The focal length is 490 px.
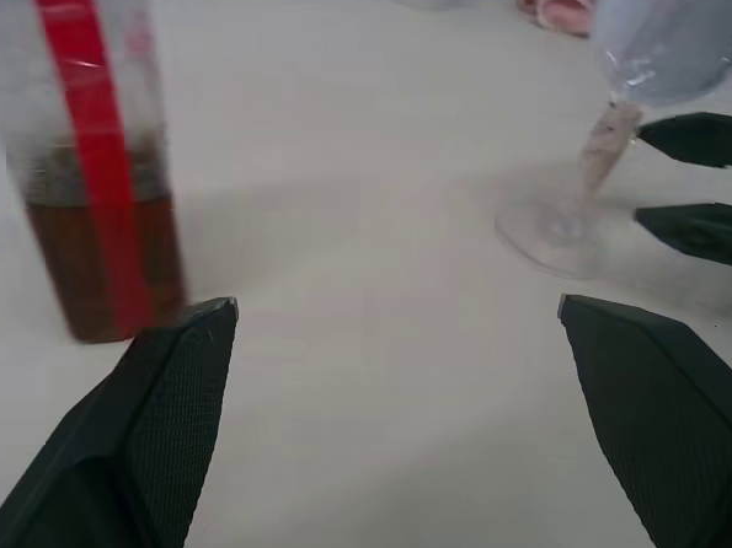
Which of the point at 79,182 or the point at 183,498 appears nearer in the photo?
the point at 183,498

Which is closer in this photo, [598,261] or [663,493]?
[663,493]

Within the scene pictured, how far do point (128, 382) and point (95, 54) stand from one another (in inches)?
3.79

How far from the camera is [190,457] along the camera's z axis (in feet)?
0.24

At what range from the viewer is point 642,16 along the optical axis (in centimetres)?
19.1

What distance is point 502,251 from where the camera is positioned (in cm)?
25.8

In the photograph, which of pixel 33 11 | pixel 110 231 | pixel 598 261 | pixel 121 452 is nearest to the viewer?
pixel 121 452

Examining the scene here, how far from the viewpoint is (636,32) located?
0.640 ft

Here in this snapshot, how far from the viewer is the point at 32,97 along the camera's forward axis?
122mm

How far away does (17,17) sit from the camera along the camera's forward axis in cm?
11.0

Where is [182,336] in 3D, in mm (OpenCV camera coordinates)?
(-28, 10, 75)

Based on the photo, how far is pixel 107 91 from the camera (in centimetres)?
12.7

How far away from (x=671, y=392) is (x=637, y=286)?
0.21m

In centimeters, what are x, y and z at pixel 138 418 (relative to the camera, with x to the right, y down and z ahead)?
(-2.9, 1.8, 6.1)

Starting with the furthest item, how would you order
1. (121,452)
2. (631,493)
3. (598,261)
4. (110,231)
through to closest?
(598,261)
(110,231)
(631,493)
(121,452)

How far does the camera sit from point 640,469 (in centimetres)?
7.6

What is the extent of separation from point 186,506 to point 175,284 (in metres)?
0.12

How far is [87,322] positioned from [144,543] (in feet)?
0.41

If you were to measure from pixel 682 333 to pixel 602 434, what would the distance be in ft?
0.08

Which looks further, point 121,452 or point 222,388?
point 222,388

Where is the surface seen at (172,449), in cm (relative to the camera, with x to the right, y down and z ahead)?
(-2.8, 2.5, 6.9)

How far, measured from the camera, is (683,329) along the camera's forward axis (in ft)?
0.25
